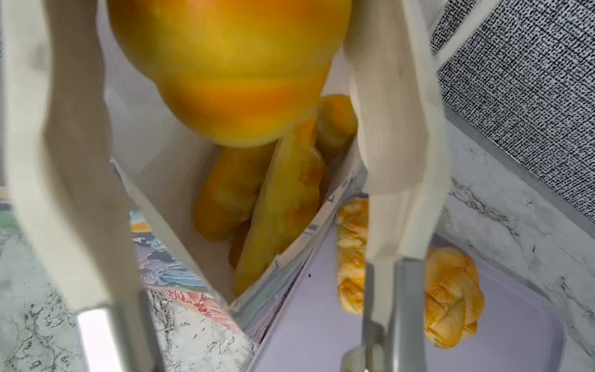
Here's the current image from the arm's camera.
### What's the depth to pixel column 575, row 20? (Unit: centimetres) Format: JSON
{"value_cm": 34.0}

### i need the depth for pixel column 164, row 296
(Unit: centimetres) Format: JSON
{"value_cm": 33.7}

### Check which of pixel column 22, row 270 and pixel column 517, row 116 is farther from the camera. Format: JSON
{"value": "pixel column 517, row 116"}

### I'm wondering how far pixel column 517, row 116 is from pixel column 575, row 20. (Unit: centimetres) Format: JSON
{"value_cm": 11.6}

